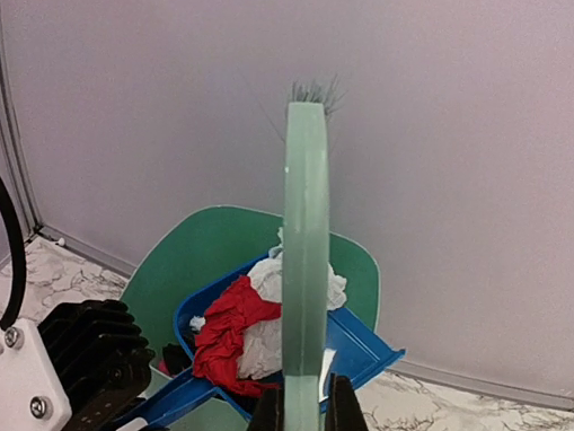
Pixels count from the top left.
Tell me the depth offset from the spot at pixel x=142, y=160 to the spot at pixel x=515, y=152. -171 mm.
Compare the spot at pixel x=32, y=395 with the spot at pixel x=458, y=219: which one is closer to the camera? The spot at pixel x=32, y=395.
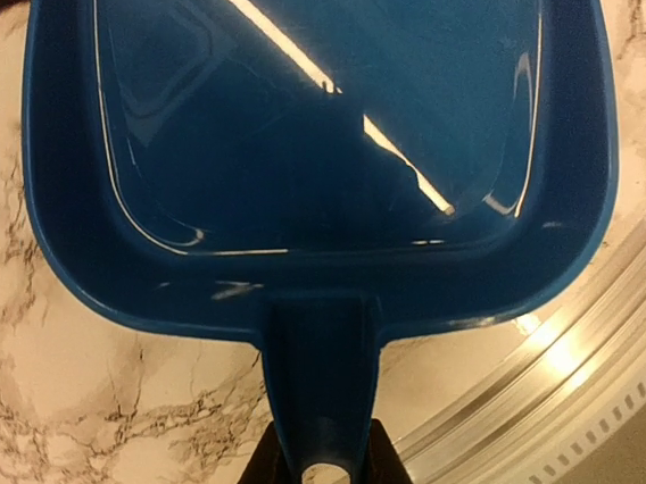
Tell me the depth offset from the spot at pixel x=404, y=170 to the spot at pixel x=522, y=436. 89 mm.
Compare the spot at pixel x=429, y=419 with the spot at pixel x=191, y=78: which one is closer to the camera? The spot at pixel x=191, y=78.
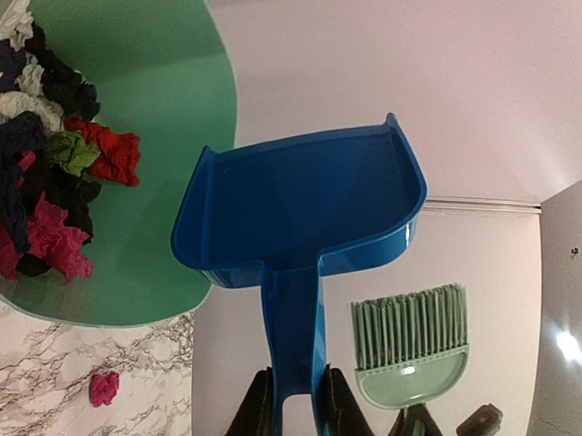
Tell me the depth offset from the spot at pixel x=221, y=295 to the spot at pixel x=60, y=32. -603 mm.
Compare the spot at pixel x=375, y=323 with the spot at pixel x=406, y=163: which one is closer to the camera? The spot at pixel x=406, y=163.
